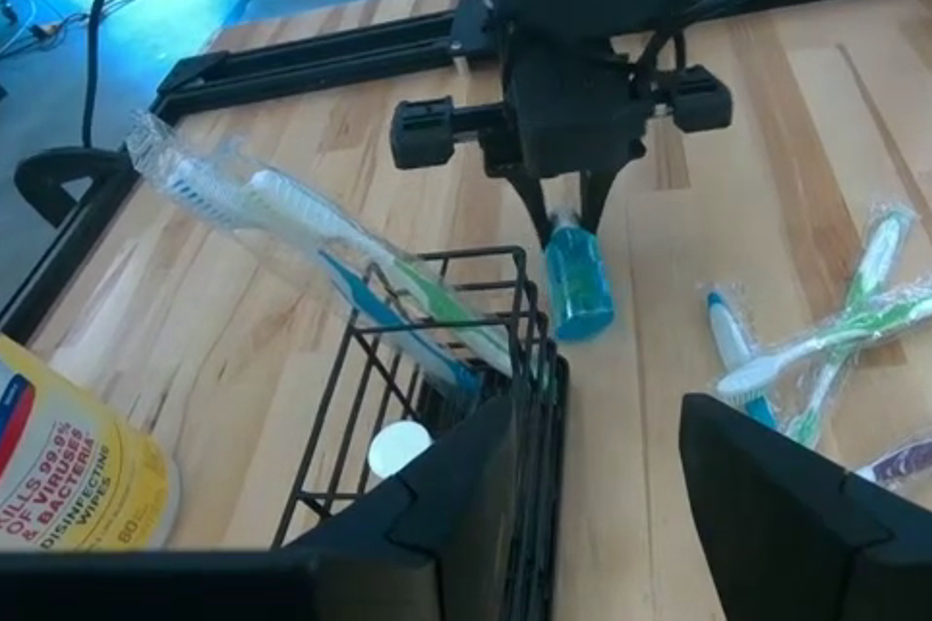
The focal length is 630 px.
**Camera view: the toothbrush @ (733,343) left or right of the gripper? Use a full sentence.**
Aligning the TCP with the toothbrush @ (733,343) requires a shift to the right.

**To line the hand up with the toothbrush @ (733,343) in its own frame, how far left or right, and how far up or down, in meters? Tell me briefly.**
Shift 0.085 m right and 0.071 m down.

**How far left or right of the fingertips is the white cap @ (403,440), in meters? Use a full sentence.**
To line the gripper up with the white cap @ (403,440), it needs to move 0.060 m left.

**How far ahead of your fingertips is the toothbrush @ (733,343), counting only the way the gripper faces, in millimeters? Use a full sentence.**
Along the gripper's pointing direction, the toothbrush @ (733,343) lies ahead of the fingertips by 202 mm.

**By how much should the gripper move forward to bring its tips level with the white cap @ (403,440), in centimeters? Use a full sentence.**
Looking down the gripper's axis, the fingertips are behind the white cap @ (403,440) by 8.9 cm.

